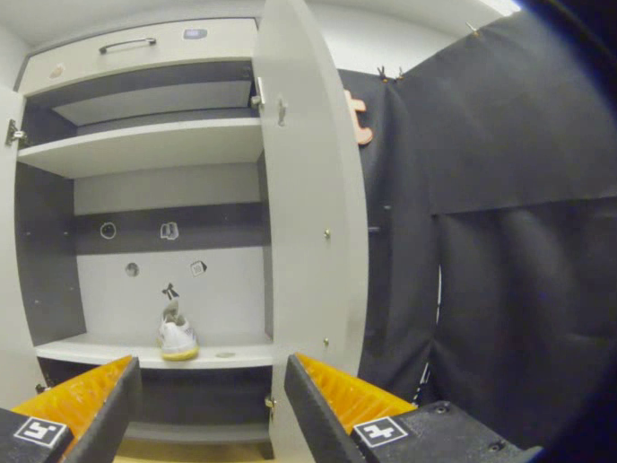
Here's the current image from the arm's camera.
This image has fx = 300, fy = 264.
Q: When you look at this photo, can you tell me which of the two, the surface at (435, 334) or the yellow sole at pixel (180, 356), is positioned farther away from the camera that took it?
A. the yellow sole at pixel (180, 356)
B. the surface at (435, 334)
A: B.
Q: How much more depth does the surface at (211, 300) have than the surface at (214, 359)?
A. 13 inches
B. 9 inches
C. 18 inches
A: B.
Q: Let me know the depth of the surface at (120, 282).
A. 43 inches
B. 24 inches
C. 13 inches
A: B.
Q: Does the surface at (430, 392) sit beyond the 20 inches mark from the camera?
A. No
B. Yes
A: B.
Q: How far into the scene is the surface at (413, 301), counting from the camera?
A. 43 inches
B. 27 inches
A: A.
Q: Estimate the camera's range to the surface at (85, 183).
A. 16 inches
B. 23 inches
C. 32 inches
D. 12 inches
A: B.
